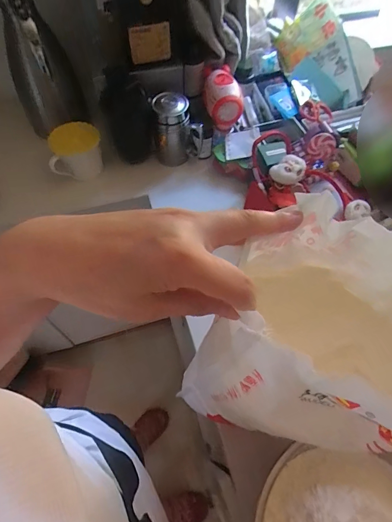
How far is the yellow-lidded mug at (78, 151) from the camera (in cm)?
65.9
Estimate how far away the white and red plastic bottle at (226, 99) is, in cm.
70.7
